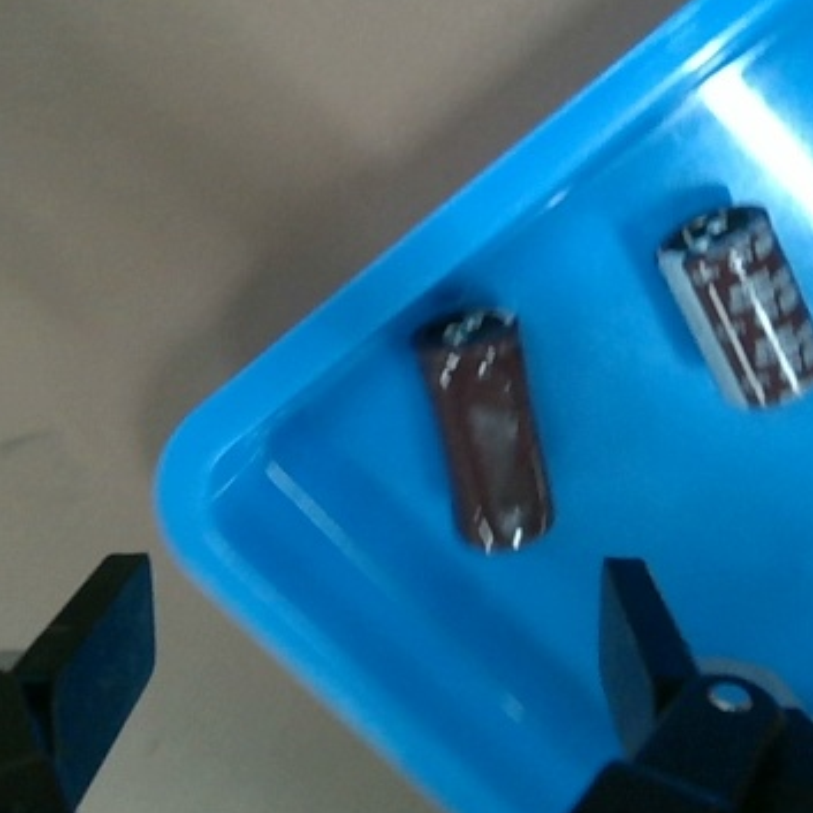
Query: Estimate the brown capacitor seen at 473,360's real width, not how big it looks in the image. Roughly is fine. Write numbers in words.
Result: twenty-three millimetres
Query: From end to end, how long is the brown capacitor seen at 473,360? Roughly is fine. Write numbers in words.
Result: sixty-five millimetres
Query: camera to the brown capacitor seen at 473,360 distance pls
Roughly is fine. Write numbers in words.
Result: two hundred twenty-three millimetres
